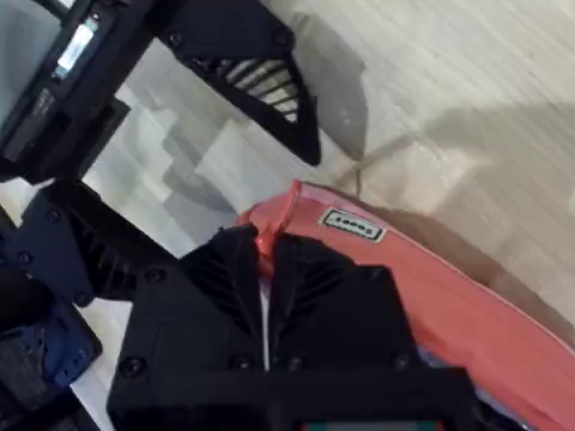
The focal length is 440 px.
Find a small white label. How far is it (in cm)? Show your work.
Location: (337, 219)
Endpoints: (324, 215), (384, 235)
Size in pixels = √((384 − 324)² + (235 − 215)²) = 63 px
Actual size ≈ 3.6 cm
Depth = focal length × actual size ÷ size in pixels = 440 × 3.6 ÷ 63 = 25.1 cm
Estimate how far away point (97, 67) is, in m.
0.184
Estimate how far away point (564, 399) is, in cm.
18.2
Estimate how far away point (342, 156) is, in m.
0.295
